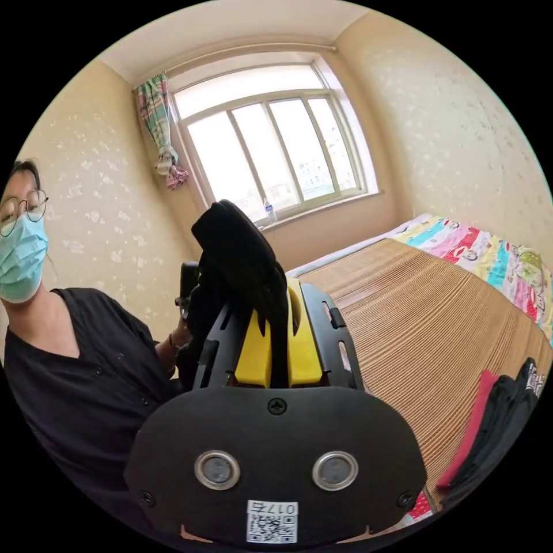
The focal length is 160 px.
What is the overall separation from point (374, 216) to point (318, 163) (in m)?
0.845

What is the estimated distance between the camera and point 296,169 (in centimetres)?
142.9

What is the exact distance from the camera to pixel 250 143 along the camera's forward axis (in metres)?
1.250

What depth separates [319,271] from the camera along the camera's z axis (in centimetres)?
103.1

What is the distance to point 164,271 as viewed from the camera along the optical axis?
2.995 ft

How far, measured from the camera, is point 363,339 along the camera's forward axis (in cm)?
52.1

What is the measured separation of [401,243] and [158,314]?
1.634m

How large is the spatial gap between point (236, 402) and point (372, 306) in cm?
73.4

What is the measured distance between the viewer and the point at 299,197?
60.01 inches

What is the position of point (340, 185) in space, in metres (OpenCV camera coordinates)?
(0.739, -1.118, 1.572)

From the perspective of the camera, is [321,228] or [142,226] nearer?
[142,226]

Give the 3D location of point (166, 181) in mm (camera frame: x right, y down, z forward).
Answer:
(-924, -853, 1020)

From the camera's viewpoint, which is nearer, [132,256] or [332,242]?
[132,256]

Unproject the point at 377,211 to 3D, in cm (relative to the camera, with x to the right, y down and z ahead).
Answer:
(114.3, -80.0, 150.9)

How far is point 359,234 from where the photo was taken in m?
1.582

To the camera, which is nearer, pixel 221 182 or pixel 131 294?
pixel 131 294

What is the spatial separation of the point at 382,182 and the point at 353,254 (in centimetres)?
118.5

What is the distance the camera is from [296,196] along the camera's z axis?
5.050ft

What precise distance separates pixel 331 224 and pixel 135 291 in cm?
165.9

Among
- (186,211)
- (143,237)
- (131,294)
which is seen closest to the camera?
(131,294)

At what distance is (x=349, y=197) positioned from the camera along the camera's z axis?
4.824 ft

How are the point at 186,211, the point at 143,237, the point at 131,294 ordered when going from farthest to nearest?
the point at 186,211
the point at 143,237
the point at 131,294

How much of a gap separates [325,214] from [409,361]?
1431 mm
